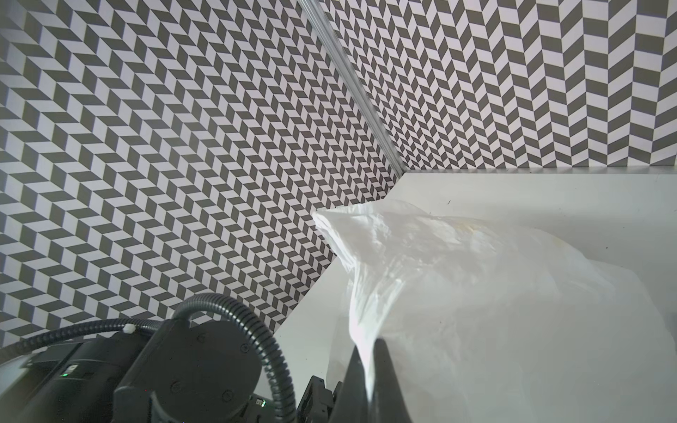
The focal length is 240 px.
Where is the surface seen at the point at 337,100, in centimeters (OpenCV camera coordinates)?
(-4.8, -31.2, 67.4)

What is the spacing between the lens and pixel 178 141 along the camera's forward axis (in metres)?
0.50

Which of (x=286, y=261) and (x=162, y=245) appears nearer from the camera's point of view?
(x=162, y=245)

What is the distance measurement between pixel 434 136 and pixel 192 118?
56.2cm

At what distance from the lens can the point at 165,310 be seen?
1.737ft

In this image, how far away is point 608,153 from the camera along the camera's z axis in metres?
0.38

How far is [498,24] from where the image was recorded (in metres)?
0.37

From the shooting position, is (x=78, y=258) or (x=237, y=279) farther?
(x=237, y=279)

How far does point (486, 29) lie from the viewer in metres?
0.38

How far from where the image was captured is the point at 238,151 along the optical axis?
556 millimetres

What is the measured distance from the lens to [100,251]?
0.46m

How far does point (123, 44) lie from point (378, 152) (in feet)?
2.04

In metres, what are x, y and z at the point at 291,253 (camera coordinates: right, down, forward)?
(-0.179, 0.098, 0.671)

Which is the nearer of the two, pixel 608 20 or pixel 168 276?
pixel 608 20

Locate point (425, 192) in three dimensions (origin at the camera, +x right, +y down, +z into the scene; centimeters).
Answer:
(18.5, -6.2, 62.4)

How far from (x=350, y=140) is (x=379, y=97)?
14.1cm

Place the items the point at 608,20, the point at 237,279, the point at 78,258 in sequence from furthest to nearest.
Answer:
the point at 237,279 > the point at 78,258 > the point at 608,20

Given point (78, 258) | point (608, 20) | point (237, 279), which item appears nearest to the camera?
point (608, 20)

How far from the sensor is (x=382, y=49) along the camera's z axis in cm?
53.5

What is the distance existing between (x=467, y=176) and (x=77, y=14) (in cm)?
79.3

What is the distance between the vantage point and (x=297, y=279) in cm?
69.1

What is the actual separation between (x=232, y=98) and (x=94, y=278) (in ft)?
1.44

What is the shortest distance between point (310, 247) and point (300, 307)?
6.37 inches
